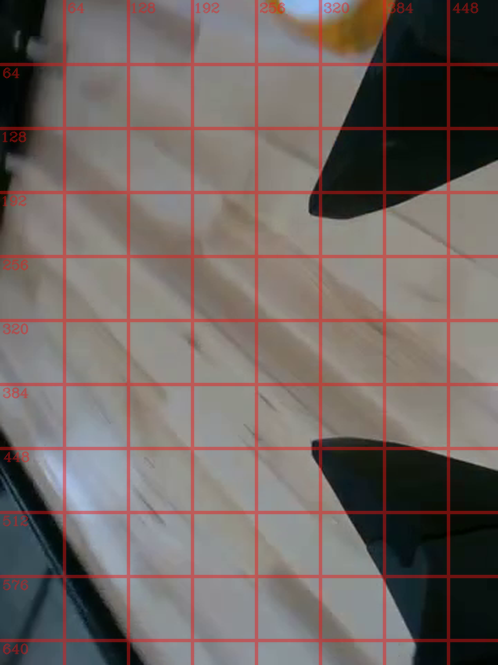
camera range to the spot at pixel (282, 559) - 0.294 metres.
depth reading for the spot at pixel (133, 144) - 0.373 metres.
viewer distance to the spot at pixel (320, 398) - 0.273 metres.
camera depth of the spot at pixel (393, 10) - 0.067 metres.
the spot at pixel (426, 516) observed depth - 0.064 metres.
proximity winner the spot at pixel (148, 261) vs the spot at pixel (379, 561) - The spot at pixel (379, 561).
